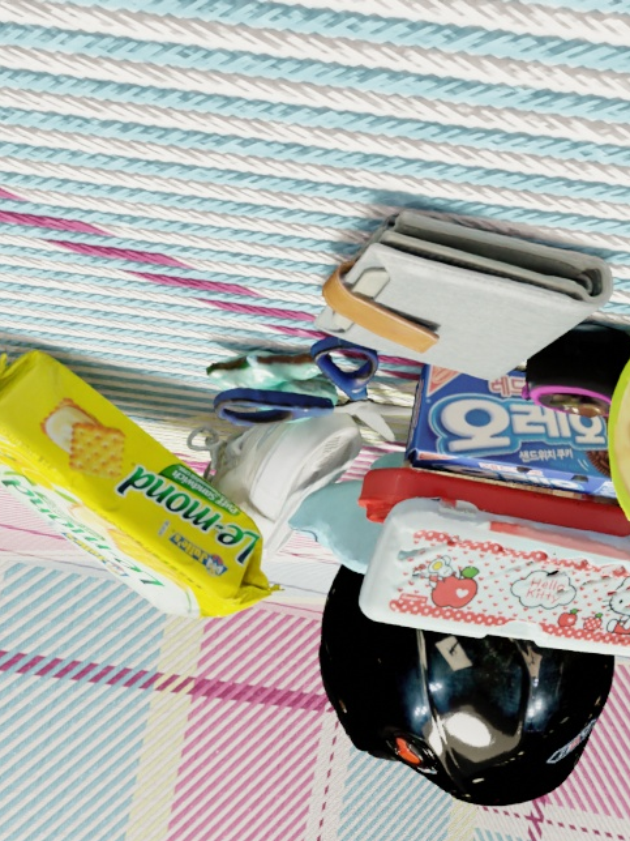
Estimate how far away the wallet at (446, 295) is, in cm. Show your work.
Edge pixels: (340, 265), (580, 323)
Real size: about 11.0 cm
Apparent size = sqrt((580 - 340)^2 + (323 - 265)^2) = 247 px
Focal length: about 1200 px
Depth = focal length * real size / apparent size = 1200 * 11.0 / 247 = 53.4 cm
